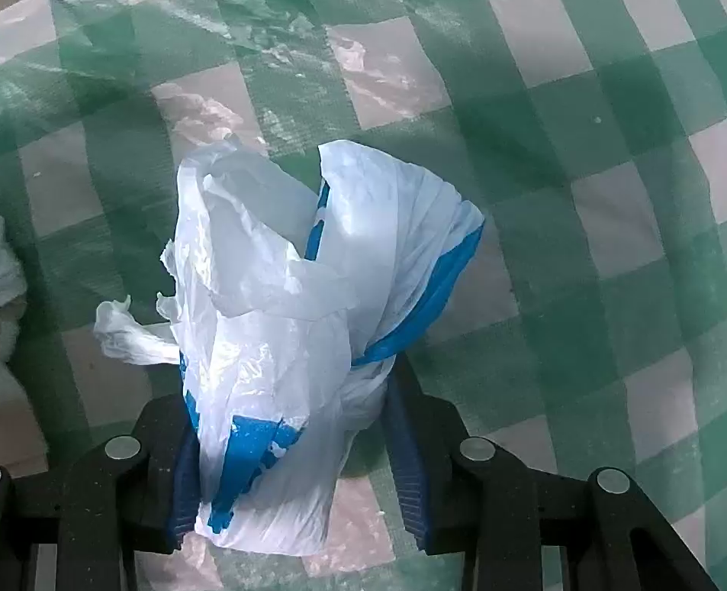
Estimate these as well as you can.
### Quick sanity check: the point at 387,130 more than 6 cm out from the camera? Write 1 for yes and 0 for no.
1

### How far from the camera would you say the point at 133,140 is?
Around 13.5 cm.

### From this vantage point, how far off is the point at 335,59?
Around 13.5 cm.

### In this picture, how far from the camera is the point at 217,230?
Around 8.7 cm.

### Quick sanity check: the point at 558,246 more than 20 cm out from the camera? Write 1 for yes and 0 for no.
0

